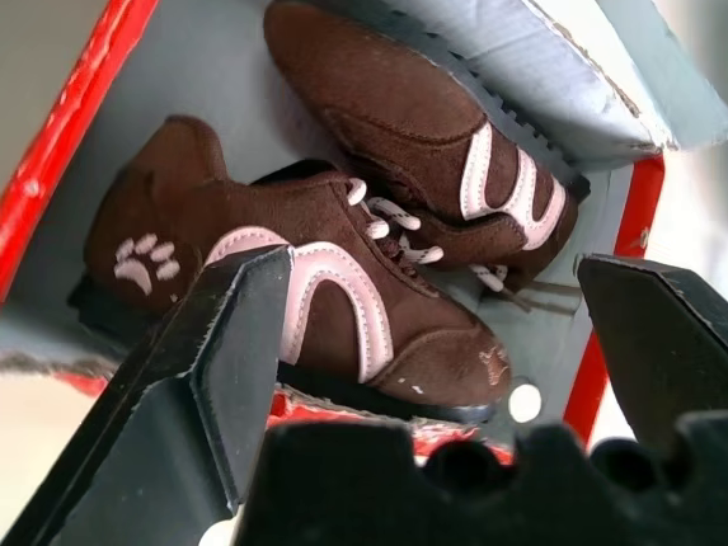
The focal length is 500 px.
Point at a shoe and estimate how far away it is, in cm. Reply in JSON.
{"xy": [430, 139], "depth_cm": 17.0}
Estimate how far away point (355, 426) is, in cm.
5.3
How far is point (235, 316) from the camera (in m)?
0.070
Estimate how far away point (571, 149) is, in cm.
22.7
